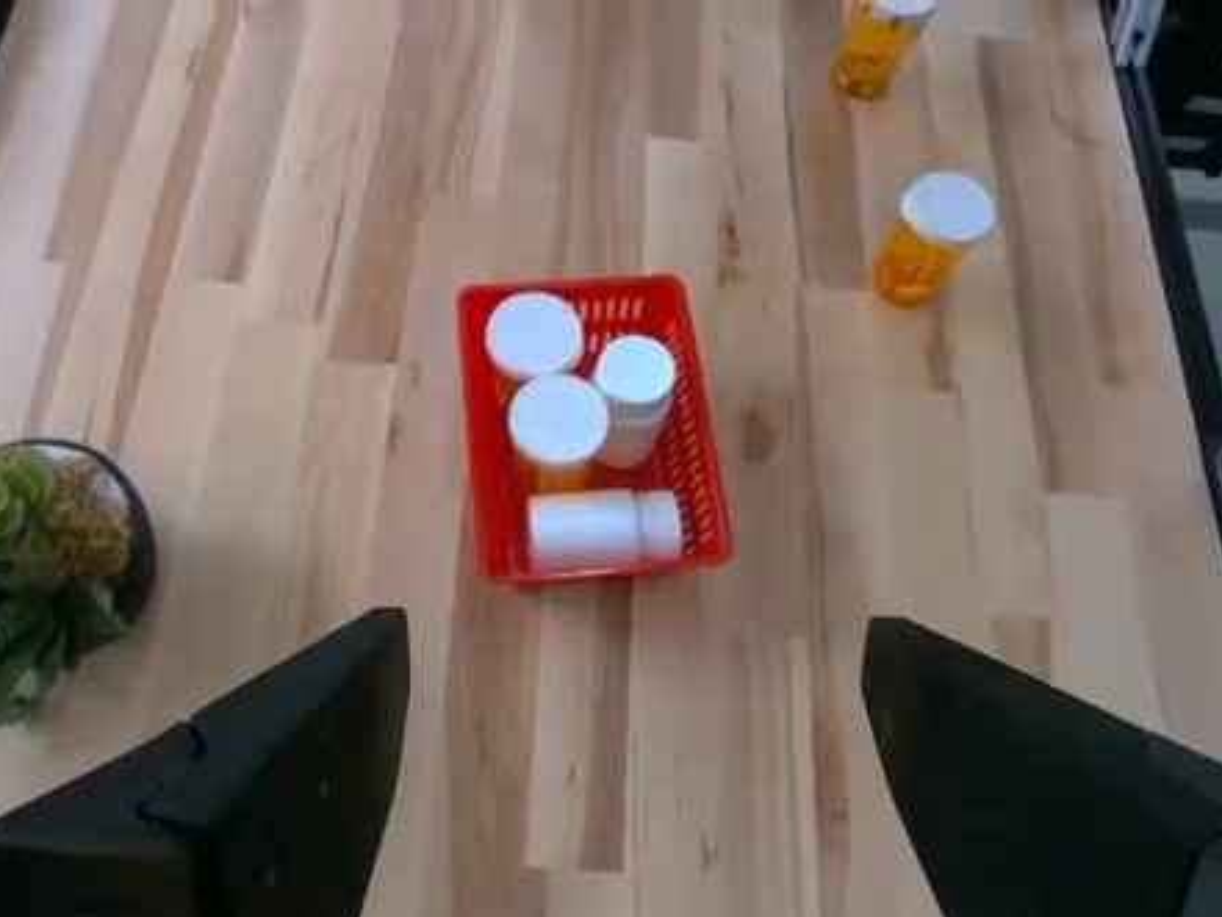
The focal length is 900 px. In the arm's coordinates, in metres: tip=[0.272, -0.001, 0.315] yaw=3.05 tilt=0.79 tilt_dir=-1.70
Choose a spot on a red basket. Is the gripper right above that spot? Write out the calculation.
Red basket: pixel (627, 306)
Going straight down, the gripper lands at: (565, 861)
Offset right in the image ≈ 0.028 m
Offset up in the image ≈ 0.259 m
Image right, in the arm's axes = (cos(yaw), sin(yaw)) = (cos(3.05), sin(3.05)) = (-0.996, 0.091)
Image up, in the arm's axes = (-sin(yaw), cos(yaw)) = (-0.091, -0.996)
Move = offset right × image right + offset up × image up = 0.028 × (-0.996, 0.091) + 0.259 × (-0.091, -0.996) = (-0.051, -0.255) m
New position = tip + move = (0.272, -0.001) + (-0.051, -0.255) = (0.221, -0.256) m
Length of the move = √((-0.051)² + (-0.255)²) = 0.260 m
Lined up (within 0.02 m)? 0.260 ≥ 0.02, so no
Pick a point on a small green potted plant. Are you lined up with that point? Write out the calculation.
Small green potted plant: pixel (23, 538)
Going straight down, the gripper lands at: (565, 861)
Offset right in the image ≈ -0.211 m
Offset up in the image ≈ 0.106 m
Image right, in the arm's axes = (cos(yaw), sin(yaw)) = (cos(3.05), sin(3.05)) = (-0.996, 0.091)
Image up, in the arm's axes = (-sin(yaw), cos(yaw)) = (-0.091, -0.996)
Move = offset right × image right + offset up × image up = -0.211 × (-0.996, 0.091) + 0.106 × (-0.091, -0.996) = (0.201, -0.125) m
New position = tip + move = (0.272, -0.001) + (0.201, -0.125) = (0.473, -0.126) m
Length of the move = √(0.201² + (-0.125)²) = 0.237 m
Lined up (within 0.02 m)? 0.237 ≥ 0.02, so no
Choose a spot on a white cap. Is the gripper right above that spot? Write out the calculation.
White cap: pixel (946, 206)
Going straight down, the gripper lands at: (565, 861)
Offset right in the image ≈ 0.196 m
Offset up in the image ≈ 0.315 m
Image right, in the arm's axes = (cos(yaw), sin(yaw)) = (cos(3.05), sin(3.05)) = (-0.996, 0.091)
Image up, in the arm's axes = (-sin(yaw), cos(yaw)) = (-0.091, -0.996)
Move = offset right × image right + offset up × image up = 0.196 × (-0.996, 0.091) + 0.315 × (-0.091, -0.996) = (-0.224, -0.296) m
New position = tip + move = (0.272, -0.001) + (-0.224, -0.296) = (0.048, -0.297) m
Length of the move = √((-0.224)² + (-0.296)²) = 0.371 m
Lined up (within 0.02 m)? 0.371 ≥ 0.02, so no
